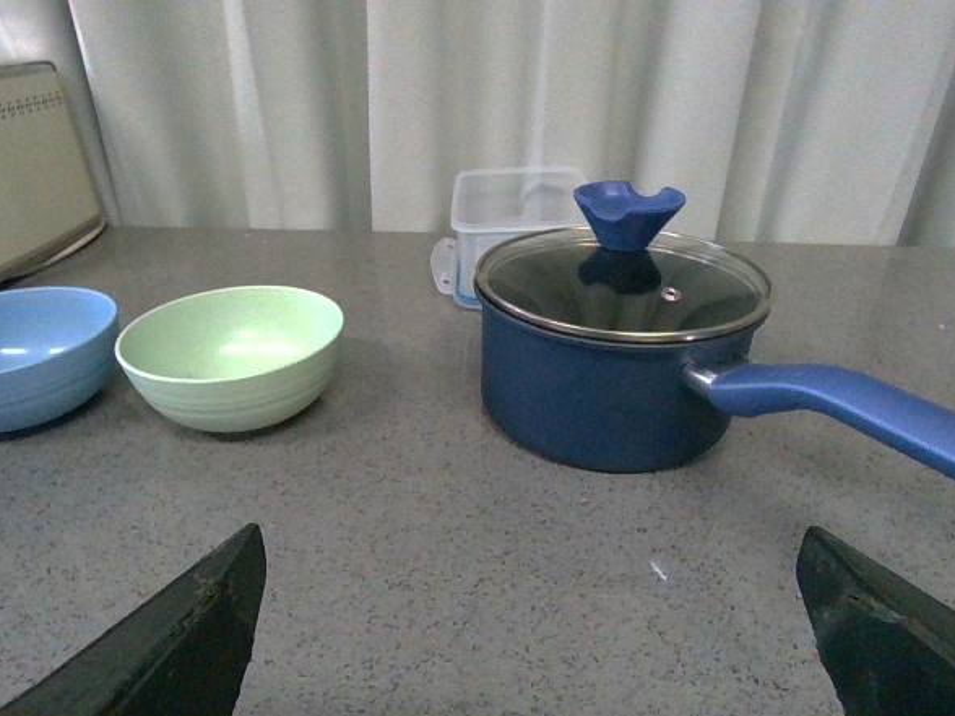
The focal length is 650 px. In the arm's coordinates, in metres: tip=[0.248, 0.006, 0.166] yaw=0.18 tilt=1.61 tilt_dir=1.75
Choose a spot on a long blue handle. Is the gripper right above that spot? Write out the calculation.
Long blue handle: at (926, 431)
Spot straight below the gripper: below the picture
Error right in the picture ≈ 0.154 m
Error up in the picture ≈ 0.118 m
Picture right, in the arm's axes = (cos(yaw), sin(yaw)) = (cos(0.18), sin(0.18)) = (0.984, 0.179)
Picture up, in the arm's axes = (-sin(yaw), cos(yaw)) = (-0.179, 0.984)
Move = error right * picture right + error up * picture up = 0.154 * (0.984, 0.179) + 0.118 * (-0.179, 0.984) = (0.130, 0.144) m
New position = tip + move = (0.248, 0.006) + (0.130, 0.144) = (0.378, 0.150) m
Length of the move = sqrt(0.130^2 + 0.144^2) = 0.194 m
Lined up (within 0.02 m)? 0.194 >= 0.02, so no
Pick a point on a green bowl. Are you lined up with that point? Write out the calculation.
Green bowl: at (236, 358)
Spot straight below the gripper: below the picture
Error right in the picture ≈ -0.171 m
Error up in the picture ≈ 0.325 m
Picture right, in the arm's axes = (cos(yaw), sin(yaw)) = (cos(0.18), sin(0.18)) = (0.984, 0.179)
Picture up, in the arm's axes = (-sin(yaw), cos(yaw)) = (-0.179, 0.984)
Move = error right * picture right + error up * picture up = -0.171 * (0.984, 0.179) + 0.325 * (-0.179, 0.984) = (-0.226, 0.289) m
New position = tip + move = (0.248, 0.006) + (-0.226, 0.289) = (0.022, 0.295) m
Length of the move = sqrt((-0.226)^2 + 0.289^2) = 0.367 m
Lined up (within 0.02 m)? 0.367 >= 0.02, so no
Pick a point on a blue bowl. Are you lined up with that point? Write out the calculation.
Blue bowl: at (34, 374)
Spot straight below the gripper: below the picture
Error right in the picture ≈ -0.252 m
Error up in the picture ≈ 0.243 m
Picture right, in the arm's axes = (cos(yaw), sin(yaw)) = (cos(0.18), sin(0.18)) = (0.984, 0.179)
Picture up, in the arm's axes = (-sin(yaw), cos(yaw)) = (-0.179, 0.984)
Move = error right * picture right + error up * picture up = -0.252 * (0.984, 0.179) + 0.243 * (-0.179, 0.984) = (-0.291, 0.194) m
New position = tip + move = (0.248, 0.006) + (-0.291, 0.194) = (-0.043, 0.200) m
Length of the move = sqrt((-0.291)^2 + 0.194^2) = 0.350 m
Lined up (within 0.02 m)? 0.350 >= 0.02, so no
